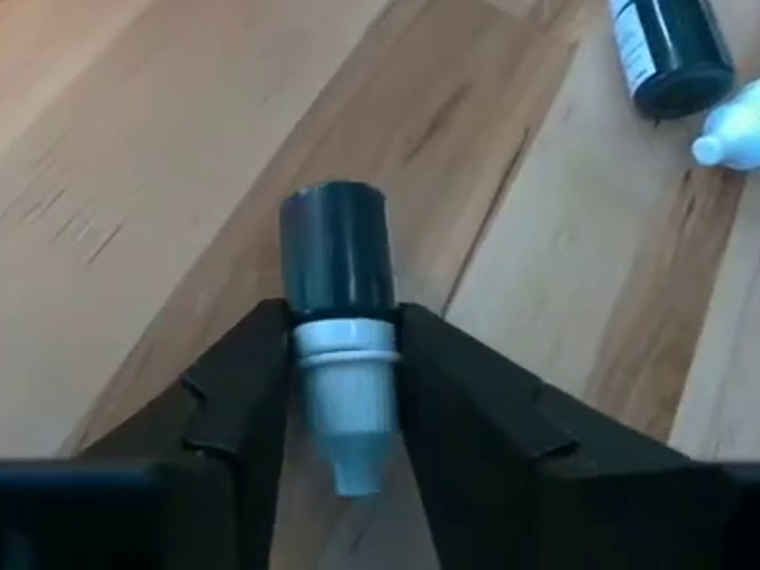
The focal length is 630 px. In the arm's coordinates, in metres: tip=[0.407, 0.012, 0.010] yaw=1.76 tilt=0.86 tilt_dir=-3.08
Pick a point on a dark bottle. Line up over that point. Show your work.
Dark bottle: at (667, 35)
Going straight down, the gripper lands at: (349, 336)
Offset right in the picture ≈ 0.067 m
Offset up in the picture ≈ 0.062 m
Picture right, in the arm's axes = (cos(yaw), sin(yaw)) = (cos(1.76), sin(1.76)) = (-0.188, 0.982)
Picture up, in the arm's axes = (-sin(yaw), cos(yaw)) = (-0.982, -0.188)
Move = offset right × picture right + offset up × picture up = 0.067 × (-0.188, 0.982) + 0.062 × (-0.982, -0.188) = (-0.073, 0.054) m
New position = tip + move = (0.407, 0.012) + (-0.073, 0.054) = (0.334, 0.066) m
Length of the move = √((-0.073)² + 0.054²) = 0.091 m
Lined up to begin with (within 0.02 m)? 0.091 ≥ 0.02, so no
